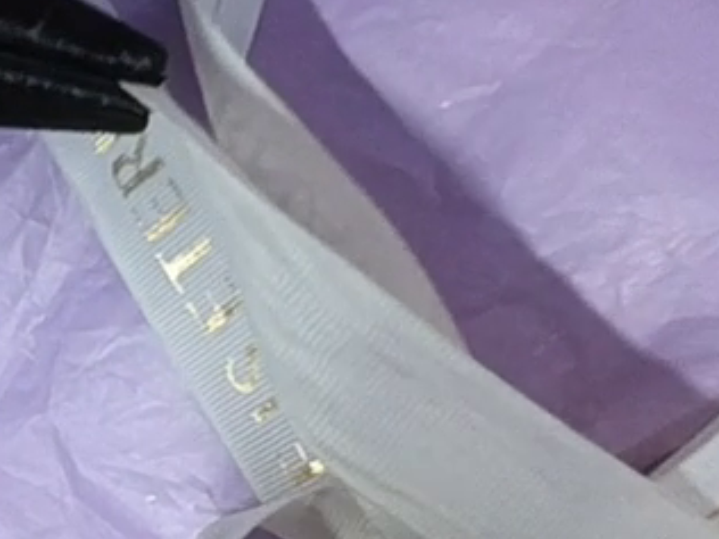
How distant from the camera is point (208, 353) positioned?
117 mm

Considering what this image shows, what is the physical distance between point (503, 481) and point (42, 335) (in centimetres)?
8.4

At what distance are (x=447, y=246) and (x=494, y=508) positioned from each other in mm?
38

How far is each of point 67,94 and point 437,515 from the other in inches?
2.70

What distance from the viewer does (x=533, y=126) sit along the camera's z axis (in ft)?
0.345

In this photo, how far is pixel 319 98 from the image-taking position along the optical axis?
4.49 inches

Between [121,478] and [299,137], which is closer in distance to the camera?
[299,137]

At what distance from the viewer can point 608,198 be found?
10.3cm

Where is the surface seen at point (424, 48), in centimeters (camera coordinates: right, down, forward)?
(1.0, -3.2, 10.9)

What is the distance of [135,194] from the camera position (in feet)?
0.388

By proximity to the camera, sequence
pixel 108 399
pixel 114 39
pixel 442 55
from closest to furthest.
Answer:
pixel 114 39 → pixel 442 55 → pixel 108 399

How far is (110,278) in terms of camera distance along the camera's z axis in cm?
12.6

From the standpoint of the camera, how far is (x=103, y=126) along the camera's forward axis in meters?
0.092

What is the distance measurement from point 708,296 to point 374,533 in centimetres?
5.7

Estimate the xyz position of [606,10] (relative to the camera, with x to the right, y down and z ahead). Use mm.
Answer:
(35, -35, 101)

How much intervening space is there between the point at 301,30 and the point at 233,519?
0.255ft

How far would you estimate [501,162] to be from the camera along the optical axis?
0.350 feet

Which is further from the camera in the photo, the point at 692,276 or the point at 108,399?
the point at 108,399

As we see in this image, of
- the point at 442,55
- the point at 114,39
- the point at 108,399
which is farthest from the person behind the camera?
the point at 108,399

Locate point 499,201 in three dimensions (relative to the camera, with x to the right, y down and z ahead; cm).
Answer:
(2.0, -0.9, 10.7)

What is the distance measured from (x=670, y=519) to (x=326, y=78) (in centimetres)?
7.7

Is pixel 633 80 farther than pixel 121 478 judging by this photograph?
No

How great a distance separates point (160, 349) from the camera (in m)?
0.125
